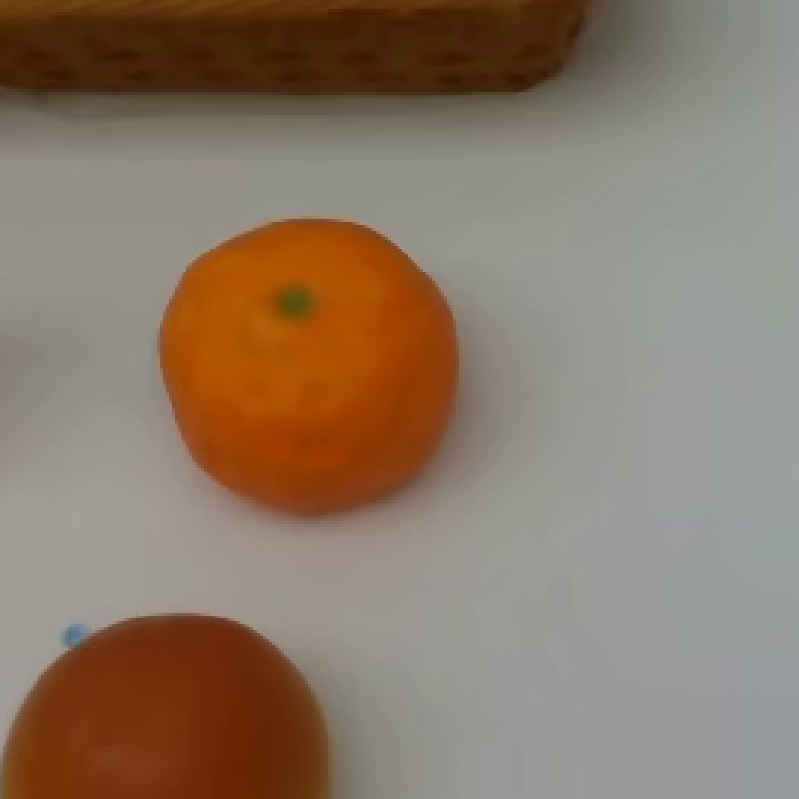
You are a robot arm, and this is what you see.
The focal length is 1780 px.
[request] how wide would u say the orange is
Reply in plain English.
[reply] The orange is roughly 2.7 inches across.
[request] How far is the orange from where the picture was taken? Reply in plain English.
[reply] The orange lies at roughly 16.4 inches from the camera.
